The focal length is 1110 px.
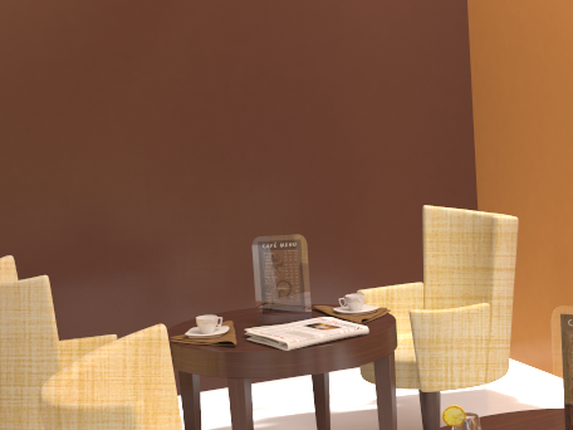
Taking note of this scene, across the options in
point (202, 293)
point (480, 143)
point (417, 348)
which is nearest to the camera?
point (417, 348)

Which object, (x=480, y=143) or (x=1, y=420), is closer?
(x=1, y=420)

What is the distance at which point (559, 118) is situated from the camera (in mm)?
5229

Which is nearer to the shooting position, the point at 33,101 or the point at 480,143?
the point at 33,101

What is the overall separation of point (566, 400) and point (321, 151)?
342 centimetres

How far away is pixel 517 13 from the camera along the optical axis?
217 inches

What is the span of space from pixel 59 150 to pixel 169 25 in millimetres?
814

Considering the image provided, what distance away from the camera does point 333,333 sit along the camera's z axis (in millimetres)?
3825

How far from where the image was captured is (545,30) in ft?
17.3

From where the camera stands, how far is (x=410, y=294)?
4.97 metres

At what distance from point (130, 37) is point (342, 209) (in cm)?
141

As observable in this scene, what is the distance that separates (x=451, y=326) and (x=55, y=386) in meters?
2.44

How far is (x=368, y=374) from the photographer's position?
4.56 meters

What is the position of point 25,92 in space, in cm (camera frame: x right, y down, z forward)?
(-121, -57, 518)

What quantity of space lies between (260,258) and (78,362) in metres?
1.95

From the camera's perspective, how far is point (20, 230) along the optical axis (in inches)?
205

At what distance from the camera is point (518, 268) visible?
5.73m

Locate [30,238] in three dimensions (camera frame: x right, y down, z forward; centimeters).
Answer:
(-120, 11, 522)

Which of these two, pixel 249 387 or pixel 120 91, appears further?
pixel 120 91

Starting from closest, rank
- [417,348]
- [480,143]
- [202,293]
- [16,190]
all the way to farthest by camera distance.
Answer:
[417,348] → [16,190] → [202,293] → [480,143]

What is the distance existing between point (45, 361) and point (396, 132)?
113 inches

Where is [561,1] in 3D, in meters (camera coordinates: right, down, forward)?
(1.26, -0.98, 5.13)

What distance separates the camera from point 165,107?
17.9ft
